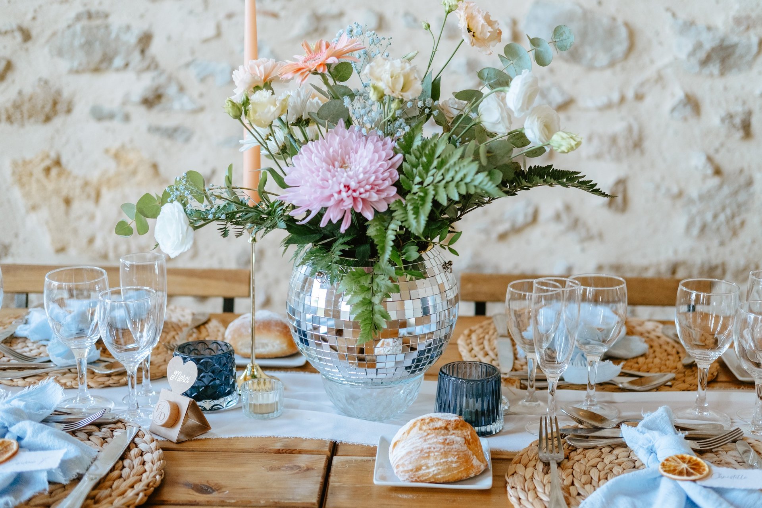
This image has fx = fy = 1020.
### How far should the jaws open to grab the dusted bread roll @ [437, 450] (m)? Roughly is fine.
0.10

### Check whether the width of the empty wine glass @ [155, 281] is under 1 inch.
no

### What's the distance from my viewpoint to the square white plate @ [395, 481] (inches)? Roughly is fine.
43

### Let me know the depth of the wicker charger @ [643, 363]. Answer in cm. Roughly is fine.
142

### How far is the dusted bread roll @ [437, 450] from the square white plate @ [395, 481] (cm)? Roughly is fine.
6

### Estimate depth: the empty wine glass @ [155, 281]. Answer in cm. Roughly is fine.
129

